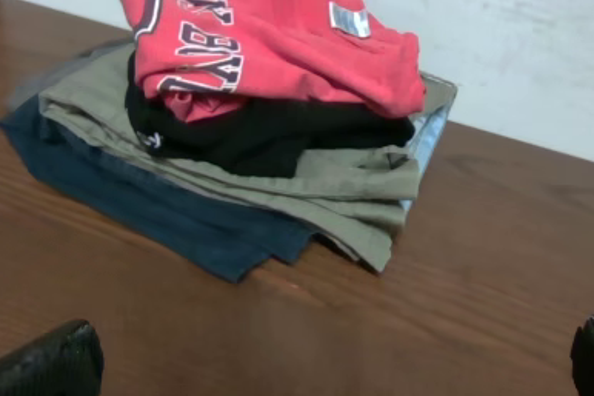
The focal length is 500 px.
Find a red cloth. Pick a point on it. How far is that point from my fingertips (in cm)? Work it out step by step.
Where the fingertips would meet: at (334, 344), depth: about 9.5 cm
Red cloth: at (237, 36), depth: about 35.7 cm
Ahead = object depth - fingertip depth = 35.7 - 9.5 = 26.2 cm
Right of the fingertips: about -7.2 cm
Down from the fingertips: about -12.8 cm
Straight-line distance = sqrt(ahead^2 + right^2 + down^2) = sqrt(26.2^2 + (-7.2)^2 + (-12.8)^2) = 30.0 cm
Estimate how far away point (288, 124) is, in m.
0.345
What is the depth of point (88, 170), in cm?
35.7
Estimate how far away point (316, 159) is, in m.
0.353
